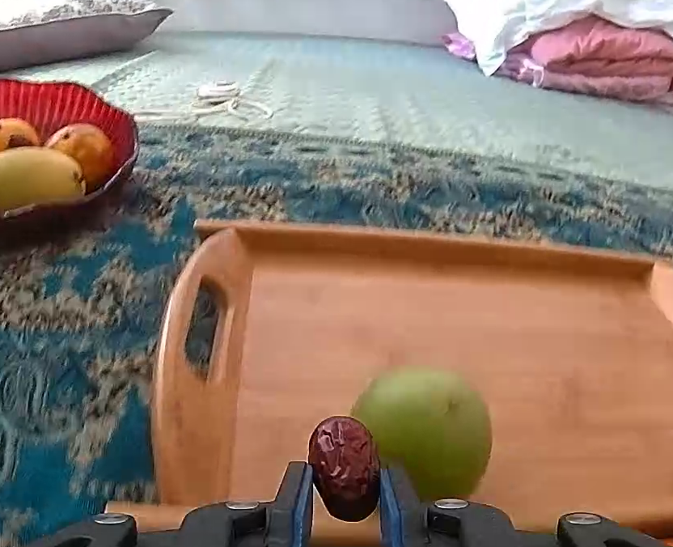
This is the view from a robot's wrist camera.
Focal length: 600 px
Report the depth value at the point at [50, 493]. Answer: 22.6 cm
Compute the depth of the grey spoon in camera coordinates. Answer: grey spoon not found
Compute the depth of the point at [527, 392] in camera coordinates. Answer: 30.9 cm
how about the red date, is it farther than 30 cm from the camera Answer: no
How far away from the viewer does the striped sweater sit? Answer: no striped sweater visible
